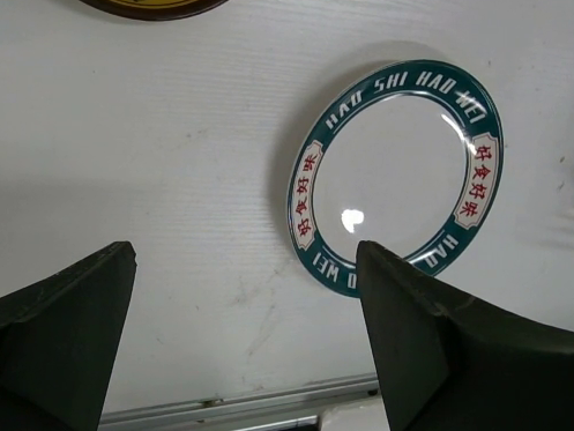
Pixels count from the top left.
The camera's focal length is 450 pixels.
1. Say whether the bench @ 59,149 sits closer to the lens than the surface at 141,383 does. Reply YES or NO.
YES
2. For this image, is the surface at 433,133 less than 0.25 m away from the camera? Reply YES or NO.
NO
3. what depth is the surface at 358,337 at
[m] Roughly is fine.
0.39 m
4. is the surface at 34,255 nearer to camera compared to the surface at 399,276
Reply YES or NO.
NO
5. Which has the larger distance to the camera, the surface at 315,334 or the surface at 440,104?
the surface at 315,334
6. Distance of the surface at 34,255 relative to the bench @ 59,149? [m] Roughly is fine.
0.07 m
